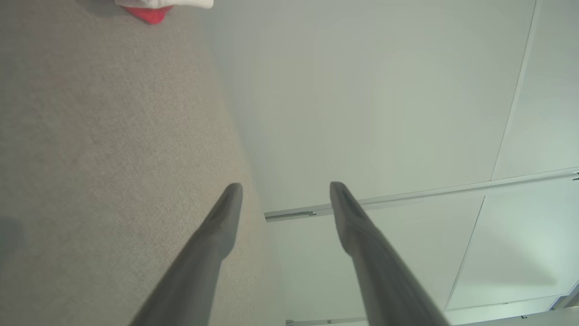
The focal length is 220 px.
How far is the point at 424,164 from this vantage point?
568 millimetres

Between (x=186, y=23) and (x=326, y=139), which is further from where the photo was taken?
(x=326, y=139)

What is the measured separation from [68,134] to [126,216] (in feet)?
0.22

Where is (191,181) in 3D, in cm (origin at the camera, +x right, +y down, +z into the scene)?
(-11.2, 1.0, 25.2)

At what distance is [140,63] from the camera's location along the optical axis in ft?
0.66

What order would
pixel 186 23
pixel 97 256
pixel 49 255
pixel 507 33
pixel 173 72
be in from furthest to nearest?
pixel 507 33 → pixel 186 23 → pixel 173 72 → pixel 97 256 → pixel 49 255

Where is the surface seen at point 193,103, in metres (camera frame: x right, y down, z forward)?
(-0.126, -0.092, 0.290)

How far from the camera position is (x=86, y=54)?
150mm

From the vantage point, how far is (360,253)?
0.07 meters

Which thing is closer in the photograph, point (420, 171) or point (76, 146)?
point (76, 146)

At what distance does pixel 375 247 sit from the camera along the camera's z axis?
6.8cm

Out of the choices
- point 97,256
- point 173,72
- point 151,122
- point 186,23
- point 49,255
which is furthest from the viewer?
point 186,23

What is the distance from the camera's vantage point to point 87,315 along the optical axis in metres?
0.14

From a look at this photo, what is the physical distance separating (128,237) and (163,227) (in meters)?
0.04

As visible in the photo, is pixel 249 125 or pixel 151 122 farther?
pixel 249 125

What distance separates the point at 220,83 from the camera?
448 mm

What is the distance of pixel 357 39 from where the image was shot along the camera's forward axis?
0.46 m

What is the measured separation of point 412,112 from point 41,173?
58.4cm

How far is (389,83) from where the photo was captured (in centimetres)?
47.7

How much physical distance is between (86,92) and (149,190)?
85 mm

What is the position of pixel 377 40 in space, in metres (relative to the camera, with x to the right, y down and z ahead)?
(0.183, -0.273, 0.452)

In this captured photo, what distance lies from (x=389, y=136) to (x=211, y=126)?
1.347 feet

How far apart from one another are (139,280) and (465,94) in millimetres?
644
